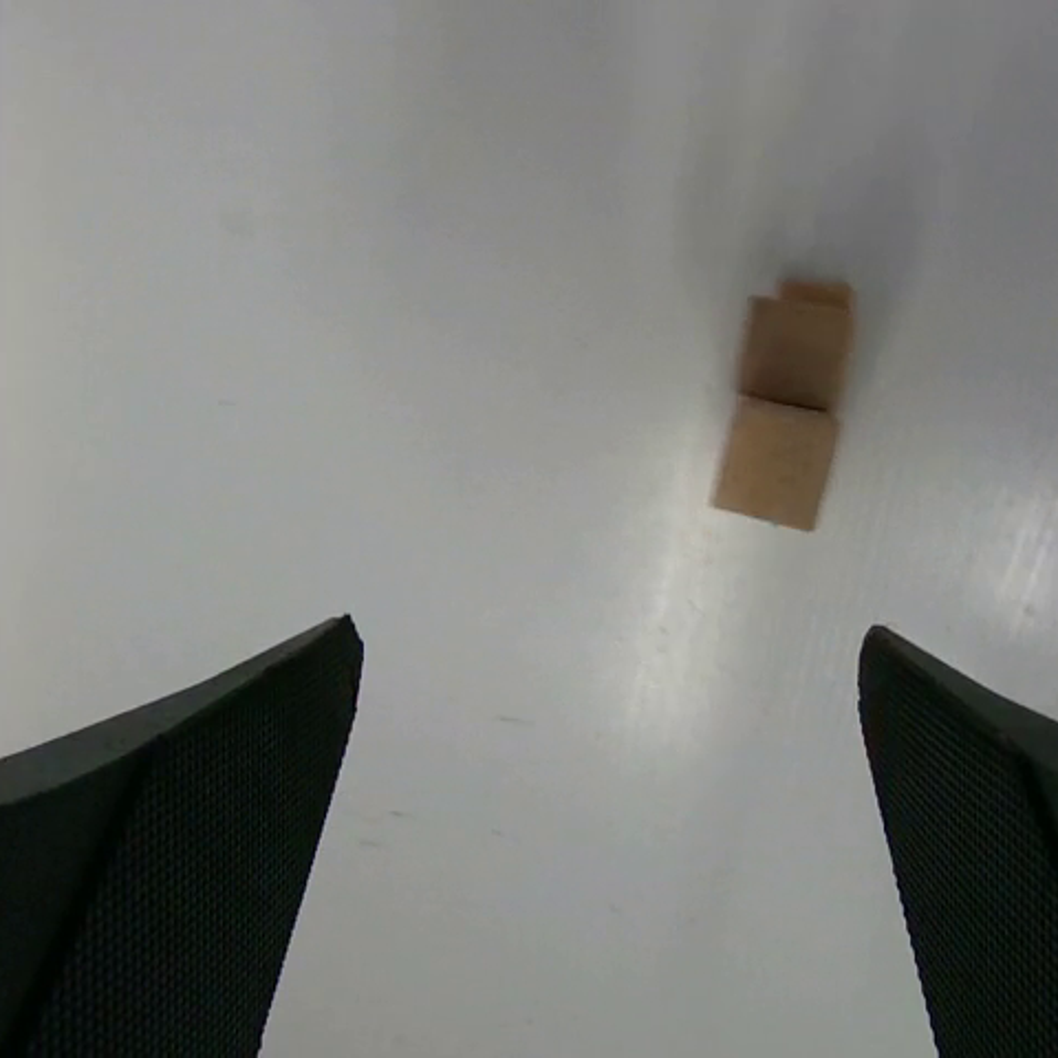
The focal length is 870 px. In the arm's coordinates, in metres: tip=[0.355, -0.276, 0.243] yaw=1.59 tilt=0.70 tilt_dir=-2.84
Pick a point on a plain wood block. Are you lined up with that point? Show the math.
Plain wood block: pixel (796, 340)
Where the gripper would land if lowered straight down: (755, 460)
Offset right in the image ≈ 0.021 m
Offset up in the image ≈ 0.051 m
Image right, in the arm's axes = (cos(yaw), sin(yaw)) = (cos(1.59), sin(1.59)) = (-0.019, 1.000)
Image up, in the arm's axes = (-sin(yaw), cos(yaw)) = (-1.000, -0.019)
Move = offset right × image right + offset up × image up = 0.021 × (-0.019, 1.000) + 0.051 × (-1.000, -0.019) = (-0.051, 0.020) m
Target = tip + move = (0.355, -0.276) + (-0.051, 0.020) = (0.304, -0.256) m
Length of the move = √((-0.051)² + 0.020²) = 0.055 m
Lined up (within 0.02 m)? 0.055 ≥ 0.02, so no
